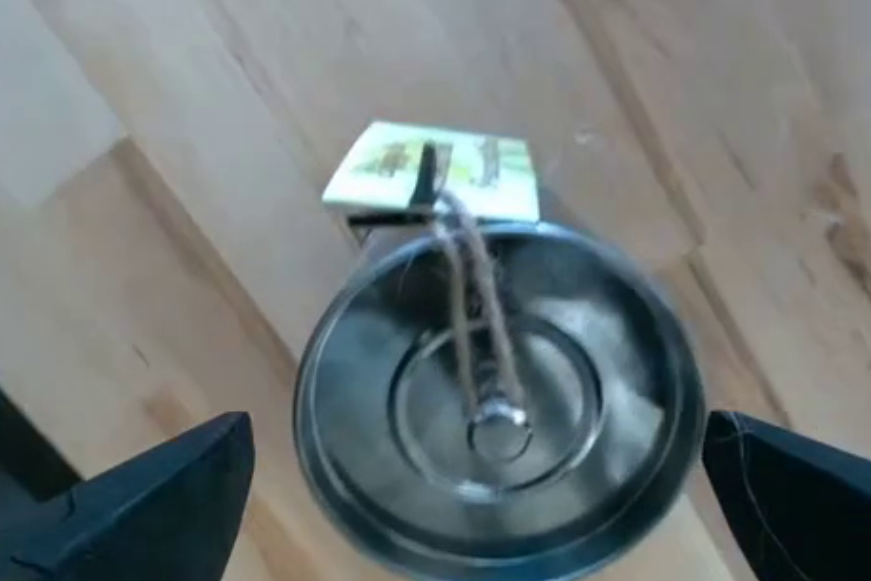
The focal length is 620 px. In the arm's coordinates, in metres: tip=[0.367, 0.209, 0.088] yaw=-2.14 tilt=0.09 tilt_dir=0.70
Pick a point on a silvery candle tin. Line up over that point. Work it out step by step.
Silvery candle tin: at (496, 399)
Going straight down, the gripper lands at: (493, 427)
Offset right in the picture ≈ 0.000 m
Offset up in the picture ≈ 0.006 m
Picture right, in the arm's axes = (cos(yaw), sin(yaw)) = (cos(-2.14), sin(-2.14)) = (-0.539, -0.842)
Picture up, in the arm's axes = (-sin(yaw), cos(yaw)) = (0.842, -0.539)
Move = offset right × picture right + offset up × picture up = 0.000 × (-0.539, -0.842) + 0.006 × (0.842, -0.539) = (0.005, -0.003) m
Goal = tip + move = (0.367, 0.209) + (0.005, -0.003) = (0.372, 0.206) m
Distance to move = √(0.005² + (-0.003)²) = 0.006 m
Lined up to begin with (within 0.02 m)? 0.006 < 0.02, so yes
